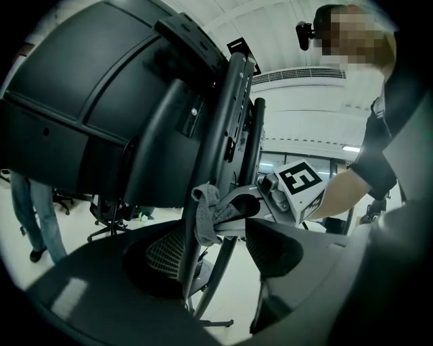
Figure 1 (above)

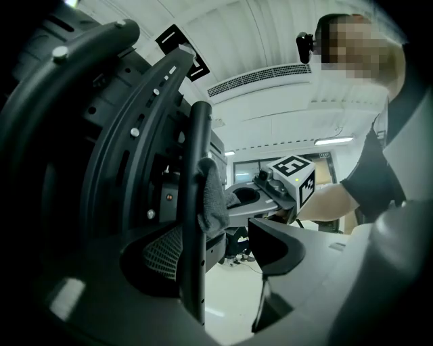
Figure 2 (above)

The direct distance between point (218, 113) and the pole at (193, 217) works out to 1.74 m.
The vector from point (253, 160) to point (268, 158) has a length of 0.60 m.
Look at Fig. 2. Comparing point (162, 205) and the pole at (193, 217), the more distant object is point (162, 205).
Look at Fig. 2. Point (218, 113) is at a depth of 1.56 m.
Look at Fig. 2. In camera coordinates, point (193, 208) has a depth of 0.14 m.
